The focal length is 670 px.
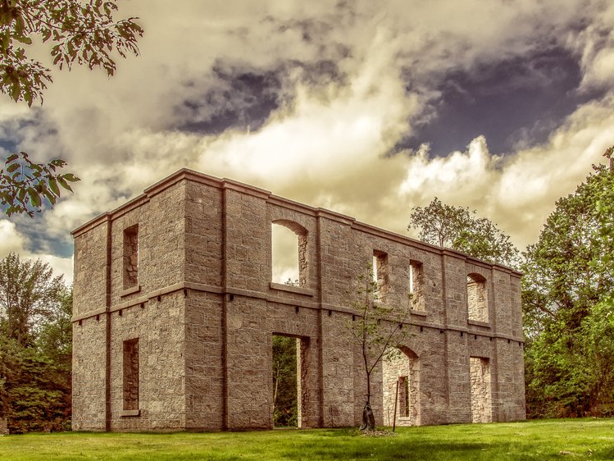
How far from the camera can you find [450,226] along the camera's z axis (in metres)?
41.1

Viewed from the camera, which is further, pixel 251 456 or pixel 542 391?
pixel 542 391

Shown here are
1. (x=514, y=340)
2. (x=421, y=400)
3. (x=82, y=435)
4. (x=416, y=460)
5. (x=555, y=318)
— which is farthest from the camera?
(x=555, y=318)

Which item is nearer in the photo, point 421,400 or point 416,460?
point 416,460

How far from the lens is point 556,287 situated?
35.2 metres

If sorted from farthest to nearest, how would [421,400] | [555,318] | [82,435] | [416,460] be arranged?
1. [555,318]
2. [421,400]
3. [82,435]
4. [416,460]

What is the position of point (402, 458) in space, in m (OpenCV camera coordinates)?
(1.65, 3.96, 11.71)

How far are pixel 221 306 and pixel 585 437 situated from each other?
9.76 m

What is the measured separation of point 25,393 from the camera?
33699 mm

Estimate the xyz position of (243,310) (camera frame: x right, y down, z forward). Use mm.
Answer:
(-1818, 2299, 19321)

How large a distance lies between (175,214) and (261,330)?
421 cm

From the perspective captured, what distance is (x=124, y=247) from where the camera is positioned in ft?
71.4

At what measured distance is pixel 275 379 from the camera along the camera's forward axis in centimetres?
3926

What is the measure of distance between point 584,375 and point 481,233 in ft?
38.2

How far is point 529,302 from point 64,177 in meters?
34.1

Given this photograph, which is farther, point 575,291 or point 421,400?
point 575,291

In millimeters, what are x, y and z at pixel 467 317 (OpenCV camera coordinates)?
(6575, 3544, 27708)

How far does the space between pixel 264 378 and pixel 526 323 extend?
2265 cm

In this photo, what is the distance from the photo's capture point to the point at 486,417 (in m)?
28.7

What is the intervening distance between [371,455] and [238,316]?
7880 mm

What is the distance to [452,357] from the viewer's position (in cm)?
2647

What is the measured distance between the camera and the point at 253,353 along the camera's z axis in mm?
19308

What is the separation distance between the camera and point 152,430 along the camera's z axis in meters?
18.4
